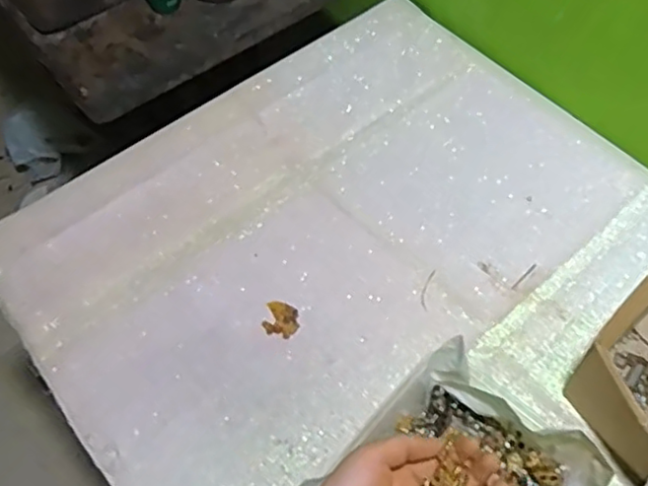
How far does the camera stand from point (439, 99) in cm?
76.2

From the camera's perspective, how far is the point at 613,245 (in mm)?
642

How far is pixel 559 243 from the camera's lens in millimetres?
649

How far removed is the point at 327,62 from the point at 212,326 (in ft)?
1.163

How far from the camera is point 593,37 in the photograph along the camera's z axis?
65.2cm

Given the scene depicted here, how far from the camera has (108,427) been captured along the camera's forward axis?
59.6 cm

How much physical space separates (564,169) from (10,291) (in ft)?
1.920

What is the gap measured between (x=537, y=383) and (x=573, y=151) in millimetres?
274

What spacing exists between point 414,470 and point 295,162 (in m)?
0.392

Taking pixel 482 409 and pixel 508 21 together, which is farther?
pixel 508 21

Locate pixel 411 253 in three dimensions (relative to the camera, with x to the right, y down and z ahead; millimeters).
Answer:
(90, 10, 657)

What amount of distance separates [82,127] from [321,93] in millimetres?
968

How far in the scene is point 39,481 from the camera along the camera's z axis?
1266 mm

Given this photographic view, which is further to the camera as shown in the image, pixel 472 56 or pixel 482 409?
pixel 472 56

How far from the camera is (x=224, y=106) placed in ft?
2.528

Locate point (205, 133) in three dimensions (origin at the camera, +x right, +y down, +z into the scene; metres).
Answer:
(-0.133, -0.126, 0.752)

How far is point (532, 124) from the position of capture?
72.8cm

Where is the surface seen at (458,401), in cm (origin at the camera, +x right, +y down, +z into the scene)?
(11.0, 12.8, 53.6)

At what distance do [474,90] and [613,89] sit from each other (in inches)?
6.36

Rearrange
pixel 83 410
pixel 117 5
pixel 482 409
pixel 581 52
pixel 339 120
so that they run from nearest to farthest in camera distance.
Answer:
pixel 482 409 < pixel 83 410 < pixel 581 52 < pixel 339 120 < pixel 117 5

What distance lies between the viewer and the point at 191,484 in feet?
1.857

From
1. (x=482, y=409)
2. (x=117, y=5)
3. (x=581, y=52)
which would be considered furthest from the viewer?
(x=117, y=5)

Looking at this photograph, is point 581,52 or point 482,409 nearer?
point 482,409
